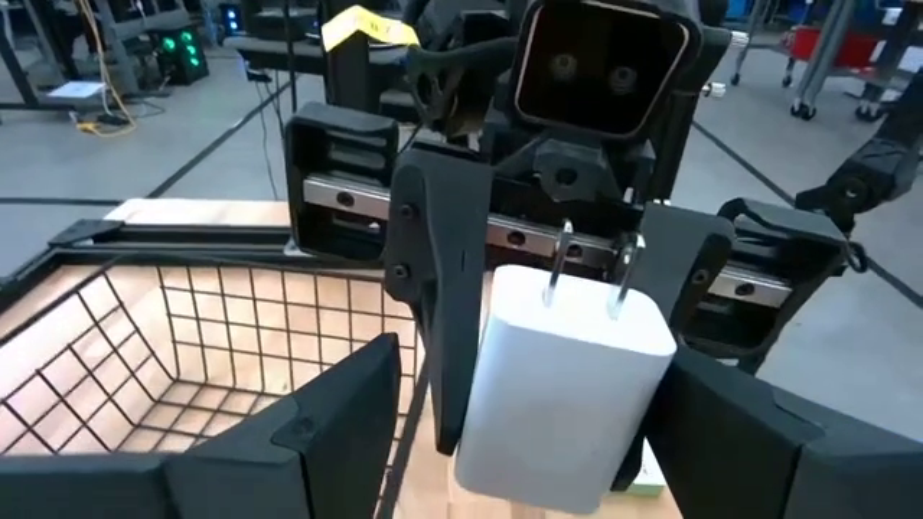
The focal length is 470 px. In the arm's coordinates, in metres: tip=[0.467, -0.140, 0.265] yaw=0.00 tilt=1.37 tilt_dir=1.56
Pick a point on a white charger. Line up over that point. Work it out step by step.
White charger: pixel (566, 379)
Spot straight below the gripper: (508, 346)
Gap right in the picture: about 0.008 m
Gap up in the picture: about -0.021 m
Picture right, in the arm's axes = (cos(yaw), sin(yaw)) = (cos(0.00), sin(0.00)) = (1.000, 0.000)
Picture up, in the arm's axes = (-sin(yaw), cos(yaw)) = (0.000, 1.000)
Move = gap right * picture right + gap up * picture up = 0.008 * (1.000, 0.000) + (-0.021) * (0.000, 1.000) = (0.008, -0.021) m
New position = tip + move = (0.467, -0.140) + (0.008, -0.021) = (0.475, -0.161) m
Distance to move = sqrt(0.008^2 + (-0.021)^2) = 0.022 m
Lined up already (within 0.02 m)? 0.022 >= 0.02, so no
